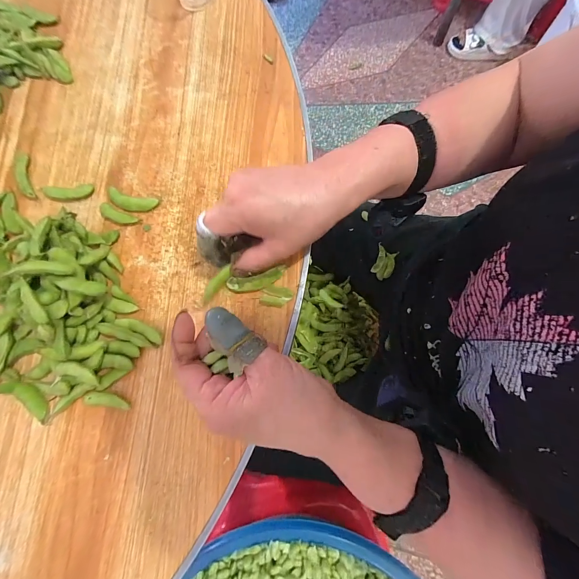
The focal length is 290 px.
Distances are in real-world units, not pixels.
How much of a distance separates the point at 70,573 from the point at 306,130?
0.451 metres

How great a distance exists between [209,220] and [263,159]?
124 mm

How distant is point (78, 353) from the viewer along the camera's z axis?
9.85 inches

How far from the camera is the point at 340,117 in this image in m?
1.114

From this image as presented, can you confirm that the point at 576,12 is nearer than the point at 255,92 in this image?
No

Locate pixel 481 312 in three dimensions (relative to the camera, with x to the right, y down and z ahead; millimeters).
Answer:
(158, 19, 239)

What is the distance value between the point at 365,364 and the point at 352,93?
1107 millimetres

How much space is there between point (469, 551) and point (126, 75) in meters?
0.540

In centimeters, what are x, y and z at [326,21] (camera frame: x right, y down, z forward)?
(15.2, -109.2, 118.0)

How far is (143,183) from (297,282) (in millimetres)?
195

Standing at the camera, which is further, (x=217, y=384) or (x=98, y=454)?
(x=98, y=454)

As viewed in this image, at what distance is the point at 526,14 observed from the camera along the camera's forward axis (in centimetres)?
96.0

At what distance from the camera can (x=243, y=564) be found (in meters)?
0.335

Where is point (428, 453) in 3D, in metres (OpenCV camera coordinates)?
(0.105, 0.124, 0.219)

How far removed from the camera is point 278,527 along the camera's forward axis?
0.344 metres

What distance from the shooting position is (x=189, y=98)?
1.061 ft

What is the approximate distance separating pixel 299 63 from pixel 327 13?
0.256m

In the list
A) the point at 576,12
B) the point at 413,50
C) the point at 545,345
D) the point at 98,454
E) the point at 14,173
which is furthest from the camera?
the point at 413,50

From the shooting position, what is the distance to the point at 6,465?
0.251 meters

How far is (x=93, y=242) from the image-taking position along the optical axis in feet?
0.926

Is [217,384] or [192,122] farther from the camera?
[192,122]

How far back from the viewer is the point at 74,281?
0.239m

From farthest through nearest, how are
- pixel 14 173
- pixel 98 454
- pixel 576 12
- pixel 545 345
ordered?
pixel 576 12 → pixel 14 173 → pixel 98 454 → pixel 545 345
